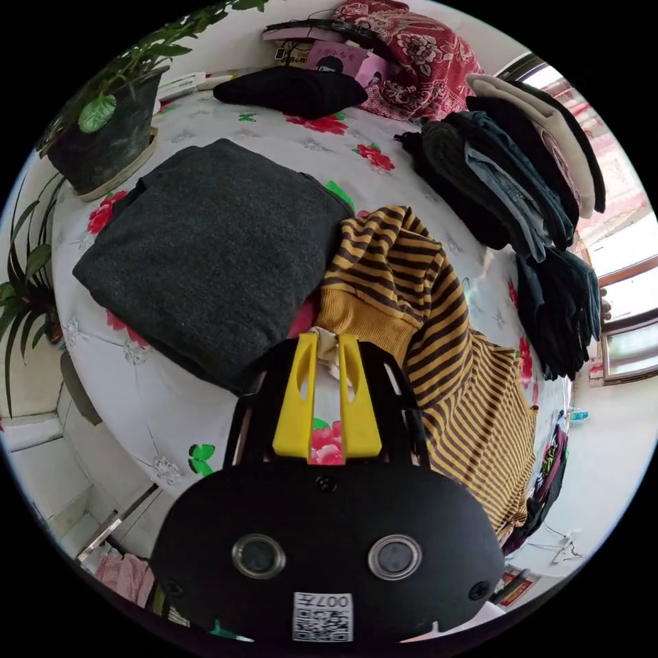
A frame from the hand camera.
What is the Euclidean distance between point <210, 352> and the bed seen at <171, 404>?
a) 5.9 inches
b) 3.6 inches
b
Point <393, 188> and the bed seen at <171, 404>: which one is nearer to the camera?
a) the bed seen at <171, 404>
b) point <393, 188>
a
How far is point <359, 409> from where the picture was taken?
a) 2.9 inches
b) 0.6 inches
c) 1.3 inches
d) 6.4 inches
a
